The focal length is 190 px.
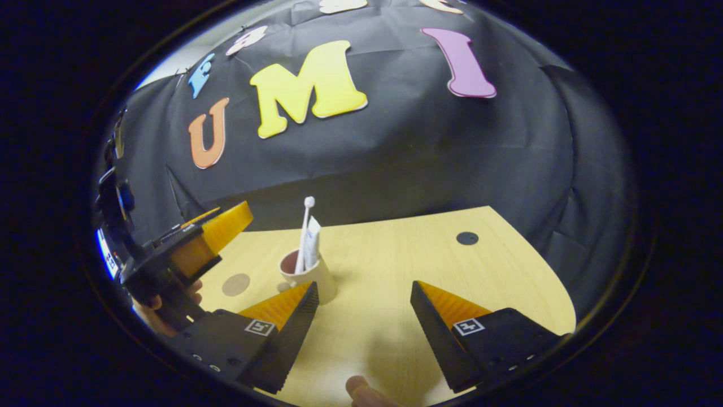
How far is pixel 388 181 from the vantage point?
47.8 centimetres

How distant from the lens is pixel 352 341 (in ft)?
0.670

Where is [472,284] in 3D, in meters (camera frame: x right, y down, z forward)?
(0.198, 0.157, 0.256)

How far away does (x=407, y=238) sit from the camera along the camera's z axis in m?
0.438

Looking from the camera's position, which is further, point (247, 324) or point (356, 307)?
point (356, 307)

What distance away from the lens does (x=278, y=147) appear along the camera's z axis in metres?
0.475

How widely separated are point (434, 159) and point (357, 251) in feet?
1.085

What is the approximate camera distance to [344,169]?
47.2 centimetres

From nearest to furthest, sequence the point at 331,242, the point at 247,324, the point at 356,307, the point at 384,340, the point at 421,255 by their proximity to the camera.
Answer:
the point at 247,324, the point at 384,340, the point at 356,307, the point at 421,255, the point at 331,242

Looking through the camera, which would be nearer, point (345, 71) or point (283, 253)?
point (345, 71)

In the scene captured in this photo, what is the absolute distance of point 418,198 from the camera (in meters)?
0.495

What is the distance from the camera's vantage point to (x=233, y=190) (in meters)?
0.558

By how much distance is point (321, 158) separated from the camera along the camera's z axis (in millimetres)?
467

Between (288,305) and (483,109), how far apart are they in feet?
1.902

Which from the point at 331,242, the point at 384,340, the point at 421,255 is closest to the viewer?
the point at 384,340

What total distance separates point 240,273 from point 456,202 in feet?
2.200

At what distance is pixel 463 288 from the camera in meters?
0.256

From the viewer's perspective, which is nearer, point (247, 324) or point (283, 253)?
point (247, 324)

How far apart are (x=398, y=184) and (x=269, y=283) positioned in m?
0.439

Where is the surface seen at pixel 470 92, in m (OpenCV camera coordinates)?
(0.277, -0.336, 0.313)

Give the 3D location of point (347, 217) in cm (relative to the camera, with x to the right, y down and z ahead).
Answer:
(-4.6, 3.5, 55.3)

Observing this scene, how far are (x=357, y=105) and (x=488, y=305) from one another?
556 millimetres

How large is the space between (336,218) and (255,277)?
316 millimetres
